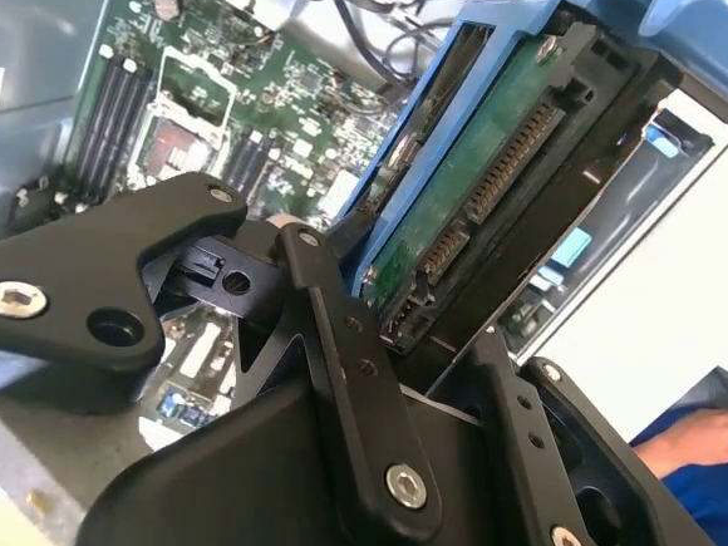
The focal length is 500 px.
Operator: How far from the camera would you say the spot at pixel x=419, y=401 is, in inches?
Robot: 3.8 inches
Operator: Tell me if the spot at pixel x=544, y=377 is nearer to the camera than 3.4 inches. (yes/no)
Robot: no
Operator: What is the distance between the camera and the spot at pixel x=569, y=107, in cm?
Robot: 9.3 centimetres
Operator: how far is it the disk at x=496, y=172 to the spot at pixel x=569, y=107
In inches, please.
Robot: 0.7 inches
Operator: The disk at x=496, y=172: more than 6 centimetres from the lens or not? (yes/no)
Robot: yes
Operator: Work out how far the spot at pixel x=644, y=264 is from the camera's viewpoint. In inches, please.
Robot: 20.3 inches
